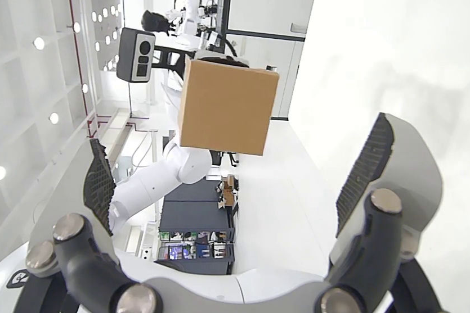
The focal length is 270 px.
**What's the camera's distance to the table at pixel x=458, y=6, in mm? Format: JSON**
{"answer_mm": 316}

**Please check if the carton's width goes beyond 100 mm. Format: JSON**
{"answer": false}

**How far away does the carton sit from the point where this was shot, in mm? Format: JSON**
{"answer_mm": 252}

